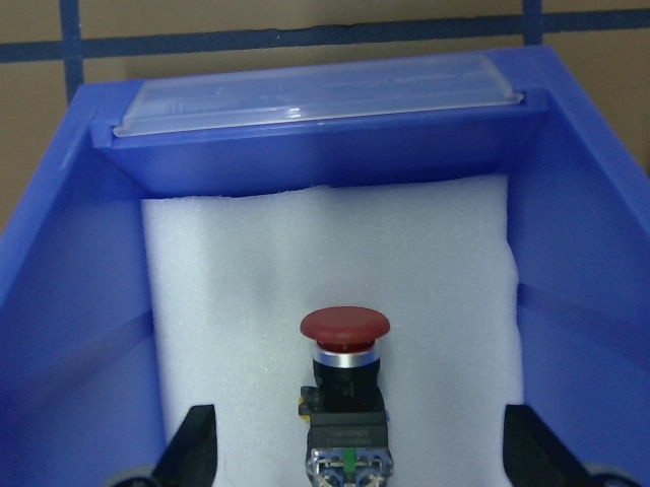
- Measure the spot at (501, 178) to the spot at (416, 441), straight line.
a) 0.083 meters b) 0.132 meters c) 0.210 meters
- b)
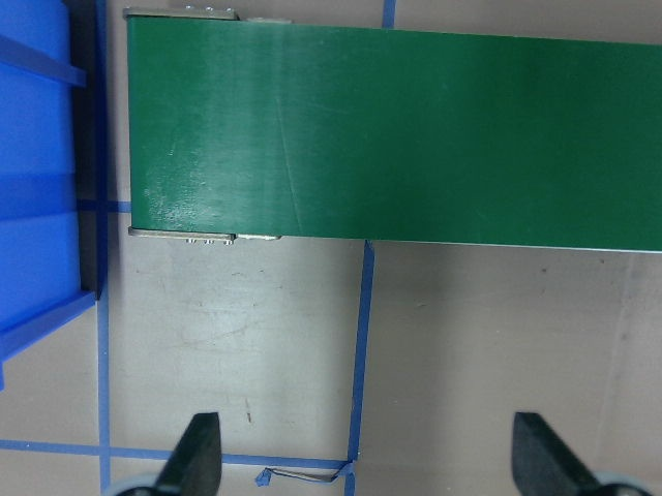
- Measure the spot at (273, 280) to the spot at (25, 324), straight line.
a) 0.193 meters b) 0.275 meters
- a)
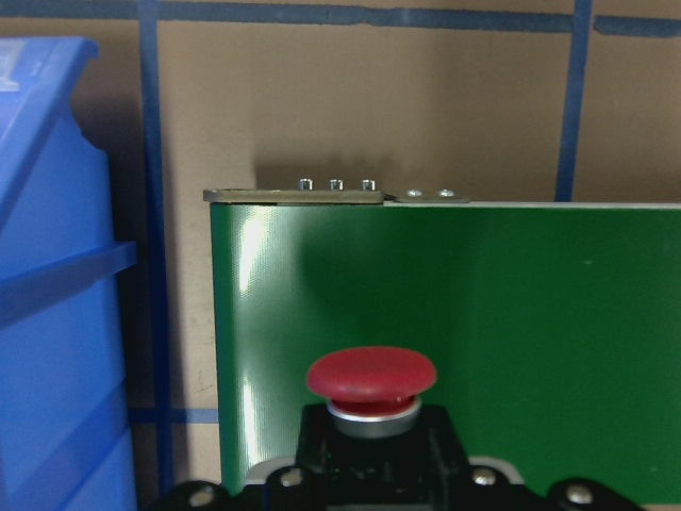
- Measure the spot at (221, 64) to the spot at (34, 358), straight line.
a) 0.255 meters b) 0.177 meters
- b)
